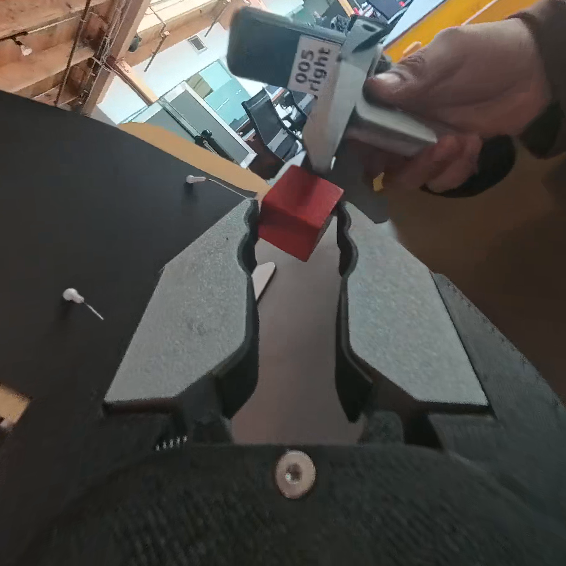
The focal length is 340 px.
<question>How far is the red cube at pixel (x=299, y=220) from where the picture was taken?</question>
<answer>12.6 cm.</answer>
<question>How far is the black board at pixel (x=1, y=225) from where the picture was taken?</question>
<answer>33.6 cm.</answer>
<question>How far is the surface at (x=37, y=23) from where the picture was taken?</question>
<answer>365.2 cm.</answer>
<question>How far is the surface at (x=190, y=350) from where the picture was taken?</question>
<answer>7.7 cm.</answer>
